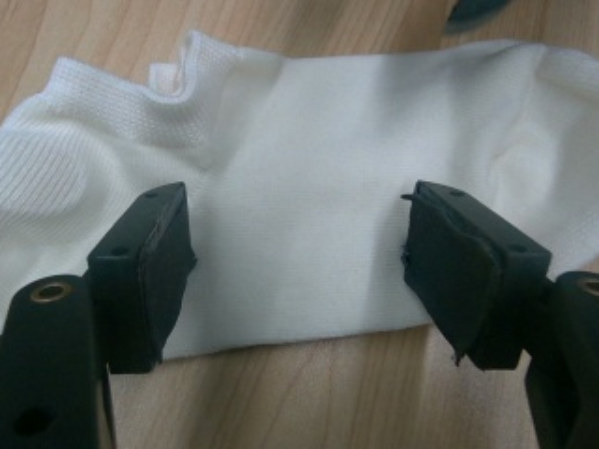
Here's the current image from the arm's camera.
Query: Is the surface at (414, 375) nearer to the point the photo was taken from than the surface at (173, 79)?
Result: Yes
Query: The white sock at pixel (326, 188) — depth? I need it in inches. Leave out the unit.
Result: 4.1
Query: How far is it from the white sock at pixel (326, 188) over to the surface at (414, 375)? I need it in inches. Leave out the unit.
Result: 2.0
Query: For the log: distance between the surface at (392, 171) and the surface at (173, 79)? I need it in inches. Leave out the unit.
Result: 2.8
